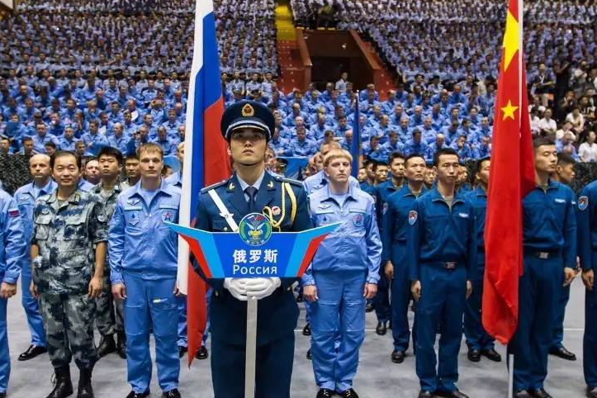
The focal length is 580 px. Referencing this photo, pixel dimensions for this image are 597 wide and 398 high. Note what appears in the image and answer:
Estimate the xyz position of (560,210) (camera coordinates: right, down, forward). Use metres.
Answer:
(1.75, 0.09, 4.02)

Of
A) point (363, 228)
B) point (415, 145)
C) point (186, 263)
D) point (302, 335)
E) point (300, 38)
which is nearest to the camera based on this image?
point (186, 263)

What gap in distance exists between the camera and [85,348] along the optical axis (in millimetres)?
3703

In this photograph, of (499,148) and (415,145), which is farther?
(415,145)

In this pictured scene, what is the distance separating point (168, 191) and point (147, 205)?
168 millimetres

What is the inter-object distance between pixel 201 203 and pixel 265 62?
16.7 meters

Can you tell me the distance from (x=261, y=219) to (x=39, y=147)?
11072 millimetres

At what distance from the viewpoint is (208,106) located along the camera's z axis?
3614 millimetres

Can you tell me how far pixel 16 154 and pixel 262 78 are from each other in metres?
6.55

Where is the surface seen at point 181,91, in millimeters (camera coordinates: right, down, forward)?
(-2764, -2490, 13728)

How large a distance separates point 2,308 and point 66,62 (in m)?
14.9

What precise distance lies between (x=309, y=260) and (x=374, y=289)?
66.9 inches

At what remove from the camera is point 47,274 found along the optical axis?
3.71 metres

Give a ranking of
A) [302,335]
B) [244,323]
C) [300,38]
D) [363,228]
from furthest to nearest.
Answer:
1. [300,38]
2. [302,335]
3. [363,228]
4. [244,323]

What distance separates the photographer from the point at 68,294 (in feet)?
12.2

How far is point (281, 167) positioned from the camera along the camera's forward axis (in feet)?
25.9

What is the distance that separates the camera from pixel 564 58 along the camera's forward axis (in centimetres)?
2054

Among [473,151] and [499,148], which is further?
[473,151]

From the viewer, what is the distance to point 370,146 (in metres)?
12.5

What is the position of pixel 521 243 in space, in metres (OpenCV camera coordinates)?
(1.43, 0.29, 3.83)

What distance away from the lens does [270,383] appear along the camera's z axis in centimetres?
248

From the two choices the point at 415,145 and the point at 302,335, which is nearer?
the point at 302,335

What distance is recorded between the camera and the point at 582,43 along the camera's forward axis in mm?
21689
